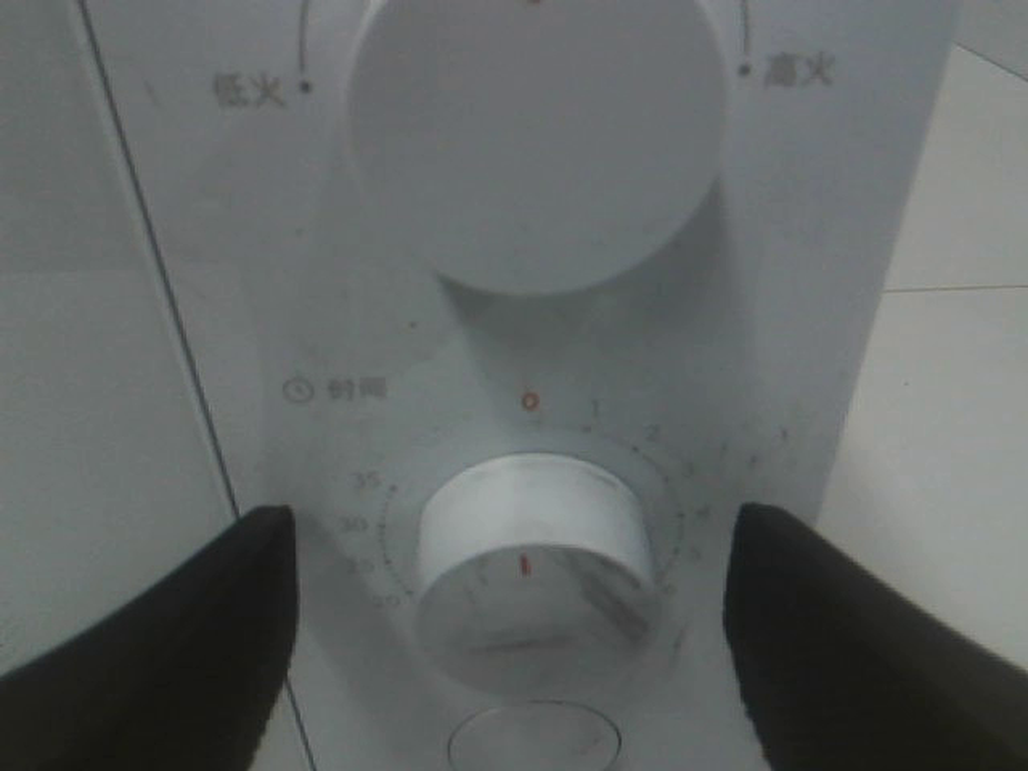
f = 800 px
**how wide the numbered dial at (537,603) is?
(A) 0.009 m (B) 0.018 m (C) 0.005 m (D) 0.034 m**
D

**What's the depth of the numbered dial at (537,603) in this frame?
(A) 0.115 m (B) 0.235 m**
A

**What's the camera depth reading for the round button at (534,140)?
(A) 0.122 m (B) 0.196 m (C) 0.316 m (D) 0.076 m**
D

